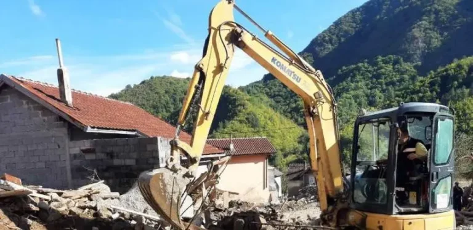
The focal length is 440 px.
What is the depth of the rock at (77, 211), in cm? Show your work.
Edges: (69, 209), (83, 211)
True size ≈ 25.0 cm
Size in pixels = sqrt((83 - 69)^2 + (211 - 209)^2) = 14 px
Depth = focal length * true size / size in pixels = 440 * 25.0 / 14 = 785.7 cm
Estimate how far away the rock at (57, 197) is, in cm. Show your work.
Edges: (50, 192), (61, 201)
True size ≈ 27.3 cm
Size in pixels = sqrt((61 - 50)^2 + (201 - 192)^2) = 14 px
Depth = focal length * true size / size in pixels = 440 * 27.3 / 14 = 858.0 cm
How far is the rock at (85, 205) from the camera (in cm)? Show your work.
Edges: (77, 205), (96, 204)
True size ≈ 35.5 cm
Size in pixels = sqrt((96 - 77)^2 + (205 - 204)^2) = 19 px
Depth = focal length * true size / size in pixels = 440 * 35.5 / 19 = 822.1 cm
